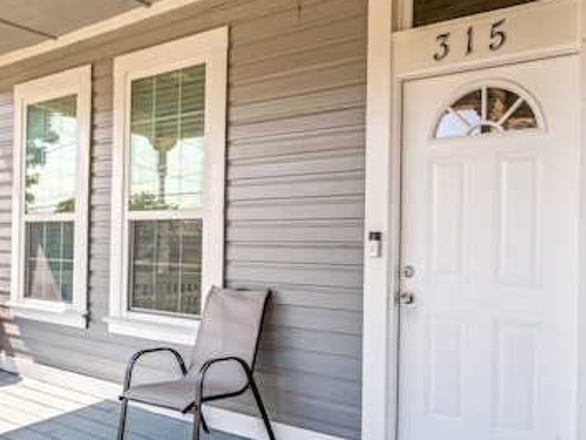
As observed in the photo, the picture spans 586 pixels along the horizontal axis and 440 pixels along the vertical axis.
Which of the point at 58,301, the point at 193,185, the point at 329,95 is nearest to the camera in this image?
the point at 329,95

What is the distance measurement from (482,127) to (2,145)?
14.4 feet

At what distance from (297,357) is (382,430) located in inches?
25.0

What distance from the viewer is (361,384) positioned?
8.52 feet

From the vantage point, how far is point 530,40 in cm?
213

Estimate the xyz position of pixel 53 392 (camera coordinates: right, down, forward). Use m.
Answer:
(-1.77, 1.32, 4.13)

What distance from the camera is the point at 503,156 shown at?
223 cm

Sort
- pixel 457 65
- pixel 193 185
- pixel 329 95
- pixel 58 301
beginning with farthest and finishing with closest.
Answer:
pixel 58 301 > pixel 193 185 > pixel 329 95 > pixel 457 65

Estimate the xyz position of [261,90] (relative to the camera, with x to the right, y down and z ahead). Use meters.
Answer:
(-0.17, -0.77, 3.12)

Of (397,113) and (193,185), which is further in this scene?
(193,185)

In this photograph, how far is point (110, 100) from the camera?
405 centimetres

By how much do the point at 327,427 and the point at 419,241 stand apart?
1132 mm

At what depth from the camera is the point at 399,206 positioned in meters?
2.54

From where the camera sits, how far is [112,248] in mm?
3908

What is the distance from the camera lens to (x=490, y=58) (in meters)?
2.25

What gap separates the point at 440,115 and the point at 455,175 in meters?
0.31

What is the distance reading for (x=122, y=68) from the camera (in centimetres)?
394

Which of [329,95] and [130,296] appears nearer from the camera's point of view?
[329,95]

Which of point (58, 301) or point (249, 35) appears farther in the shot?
point (58, 301)

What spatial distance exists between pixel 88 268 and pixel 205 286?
1.28m

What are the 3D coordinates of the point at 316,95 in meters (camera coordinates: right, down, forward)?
(0.14, -0.69, 2.86)

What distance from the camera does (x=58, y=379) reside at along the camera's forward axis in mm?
4324

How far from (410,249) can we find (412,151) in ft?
1.63
